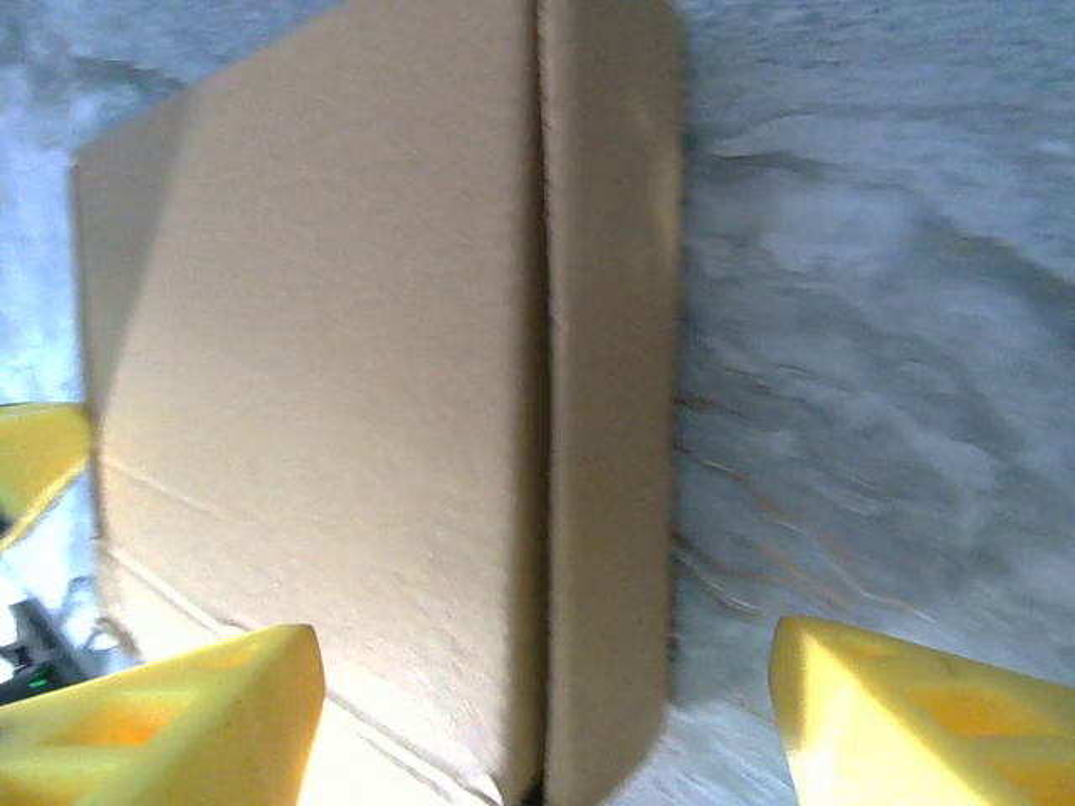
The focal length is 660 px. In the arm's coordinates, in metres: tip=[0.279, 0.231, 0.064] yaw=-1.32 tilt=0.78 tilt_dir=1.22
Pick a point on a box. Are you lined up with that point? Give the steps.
Box: pixel (378, 259)
Spot straight below the gripper: (614, 617)
Offset right in the picture ≈ -0.037 m
Offset up in the picture ≈ 0.060 m
Picture right, in the arm's axes = (cos(yaw), sin(yaw)) = (cos(-1.32), sin(-1.32)) = (0.248, -0.969)
Picture up, in the arm's axes = (-sin(yaw), cos(yaw)) = (0.969, 0.248)
Move = offset right × picture right + offset up × picture up = -0.037 × (0.248, -0.969) + 0.060 × (0.969, 0.248) = (0.049, 0.051) m
Target = tip + move = (0.279, 0.231) + (0.049, 0.051) = (0.328, 0.282) m
Distance to move = √(0.049² + 0.051²) = 0.071 m
Lined up (within 0.02 m)? 0.071 ≥ 0.02, so no
